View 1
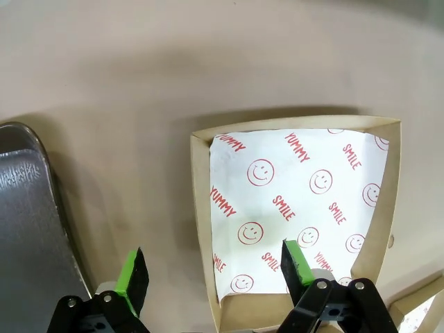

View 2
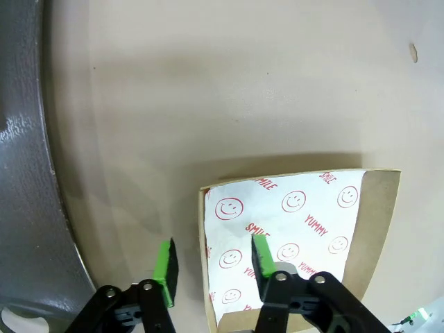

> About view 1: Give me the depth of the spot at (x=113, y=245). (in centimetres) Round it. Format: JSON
{"estimate_cm": 17}
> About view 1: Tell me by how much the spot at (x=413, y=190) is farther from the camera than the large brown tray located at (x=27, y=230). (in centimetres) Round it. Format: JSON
{"estimate_cm": 3}
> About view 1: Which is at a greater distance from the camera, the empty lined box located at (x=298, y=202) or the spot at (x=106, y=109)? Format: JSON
{"estimate": "empty lined box located at (x=298, y=202)"}
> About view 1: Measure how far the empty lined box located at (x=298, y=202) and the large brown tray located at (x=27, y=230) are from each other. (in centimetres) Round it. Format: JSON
{"estimate_cm": 21}
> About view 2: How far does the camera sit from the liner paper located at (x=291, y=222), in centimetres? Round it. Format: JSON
{"estimate_cm": 17}
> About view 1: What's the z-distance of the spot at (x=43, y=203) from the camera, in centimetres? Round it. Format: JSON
{"estimate_cm": 15}
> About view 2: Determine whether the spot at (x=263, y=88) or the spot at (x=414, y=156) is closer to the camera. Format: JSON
{"estimate": "spot at (x=263, y=88)"}
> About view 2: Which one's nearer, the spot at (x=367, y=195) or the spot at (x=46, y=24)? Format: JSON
{"estimate": "spot at (x=46, y=24)"}
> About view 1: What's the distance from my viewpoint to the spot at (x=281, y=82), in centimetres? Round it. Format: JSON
{"estimate_cm": 15}
